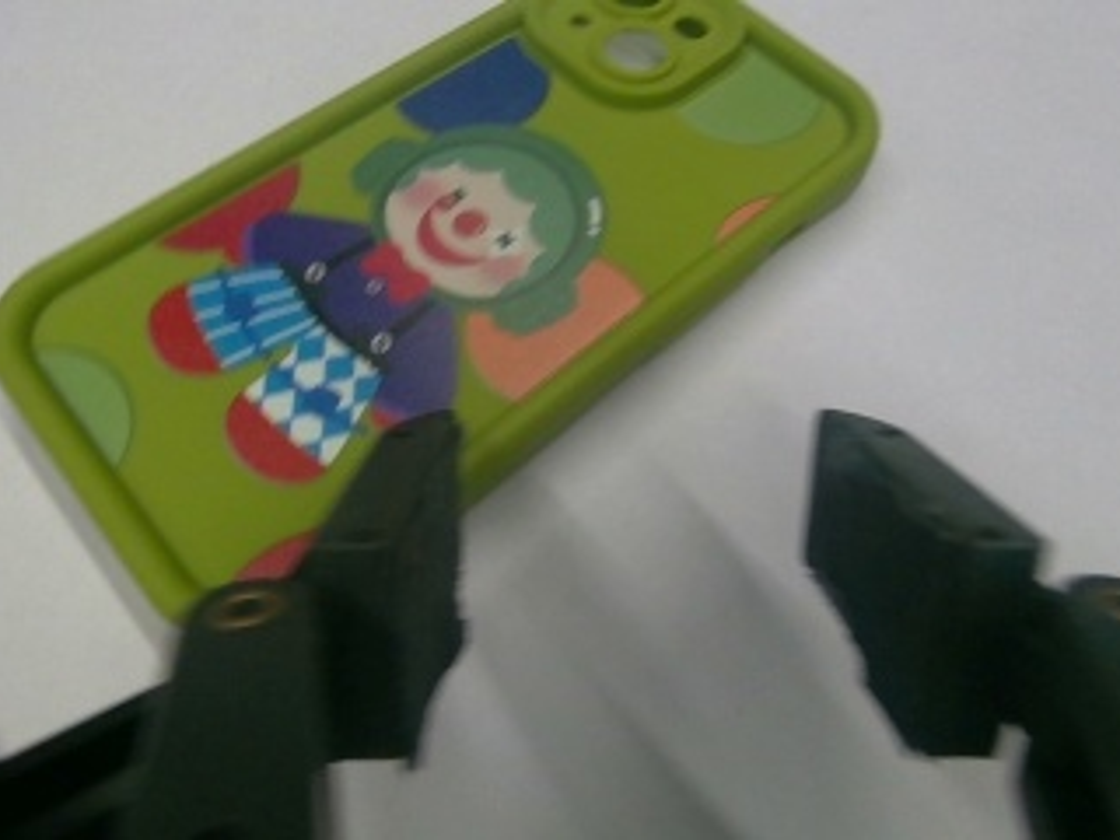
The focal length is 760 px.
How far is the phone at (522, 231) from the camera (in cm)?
13.4
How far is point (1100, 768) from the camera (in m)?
0.052
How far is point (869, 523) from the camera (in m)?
0.081
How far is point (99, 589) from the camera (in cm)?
11.3
